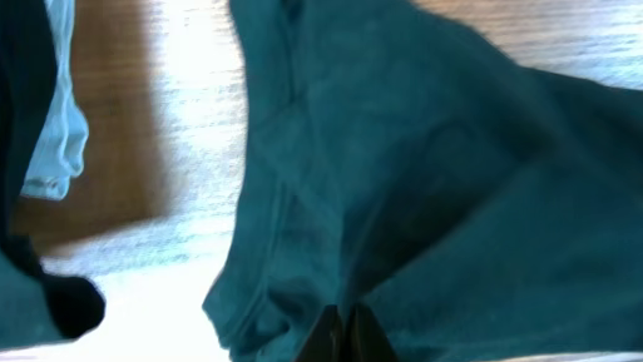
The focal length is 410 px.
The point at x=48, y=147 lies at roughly 16.5 centimeters from the camera.
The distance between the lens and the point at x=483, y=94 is 18.5 centimeters.
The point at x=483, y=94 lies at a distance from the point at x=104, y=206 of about 18.7 centimeters.
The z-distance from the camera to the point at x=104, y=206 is 20.2 centimeters.
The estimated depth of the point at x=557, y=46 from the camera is 18.0 centimeters.
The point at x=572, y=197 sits 20.2 centimeters from the camera.
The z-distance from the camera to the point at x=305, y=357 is 6.8 centimeters.
